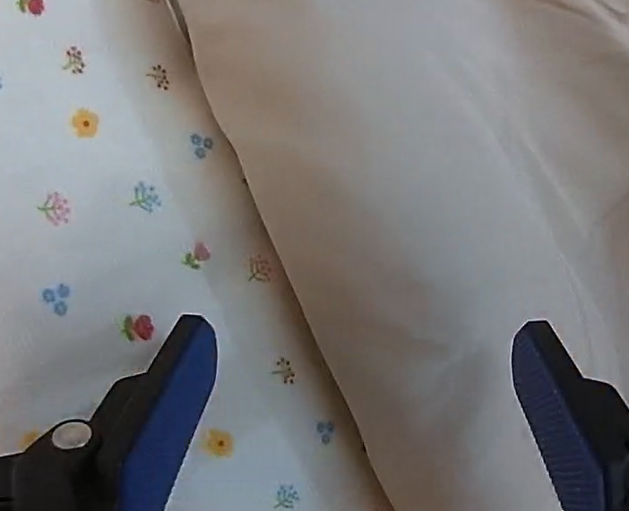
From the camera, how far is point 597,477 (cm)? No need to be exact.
7 cm

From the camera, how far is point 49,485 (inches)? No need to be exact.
3 in

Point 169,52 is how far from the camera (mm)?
138 mm

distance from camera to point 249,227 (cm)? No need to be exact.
15 cm

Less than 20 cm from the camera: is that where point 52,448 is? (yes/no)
yes

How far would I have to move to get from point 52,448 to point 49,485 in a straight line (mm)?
8 mm

